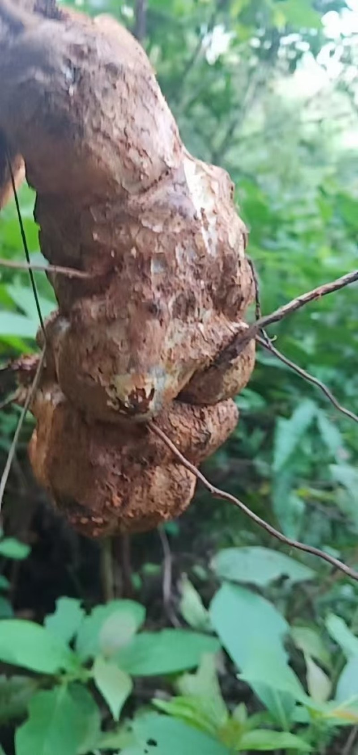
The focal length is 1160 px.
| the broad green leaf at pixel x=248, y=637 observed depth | 82.5 cm |
